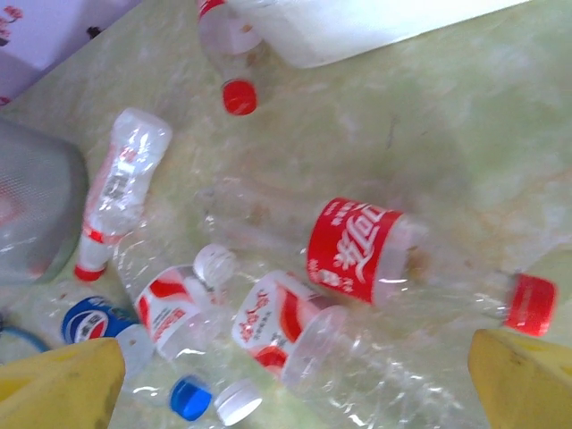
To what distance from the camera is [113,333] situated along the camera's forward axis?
0.313 metres

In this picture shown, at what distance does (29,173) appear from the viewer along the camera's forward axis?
1.335 feet

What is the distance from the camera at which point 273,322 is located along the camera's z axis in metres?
0.219

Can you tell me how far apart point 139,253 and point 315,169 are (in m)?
0.168

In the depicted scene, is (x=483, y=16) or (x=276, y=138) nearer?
(x=483, y=16)

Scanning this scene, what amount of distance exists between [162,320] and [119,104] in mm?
323

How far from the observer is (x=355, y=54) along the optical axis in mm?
289

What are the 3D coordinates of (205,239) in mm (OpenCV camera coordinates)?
(-82, 24, 344)

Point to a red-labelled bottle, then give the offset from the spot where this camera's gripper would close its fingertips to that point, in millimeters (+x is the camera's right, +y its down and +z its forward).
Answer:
(357, 250), offset (38, -16, 107)

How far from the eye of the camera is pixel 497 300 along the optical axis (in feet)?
0.602

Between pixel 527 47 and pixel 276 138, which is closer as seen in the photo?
pixel 527 47

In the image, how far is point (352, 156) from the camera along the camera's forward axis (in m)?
0.278

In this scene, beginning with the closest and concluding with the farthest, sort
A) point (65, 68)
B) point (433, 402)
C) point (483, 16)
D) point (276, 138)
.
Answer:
point (433, 402) → point (483, 16) → point (276, 138) → point (65, 68)

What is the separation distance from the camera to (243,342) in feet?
0.762

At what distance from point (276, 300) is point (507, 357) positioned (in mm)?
158

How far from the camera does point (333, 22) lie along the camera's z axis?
0.256 meters

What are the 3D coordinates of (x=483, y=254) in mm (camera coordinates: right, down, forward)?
(125, 25, 221)

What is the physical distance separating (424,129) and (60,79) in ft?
1.900
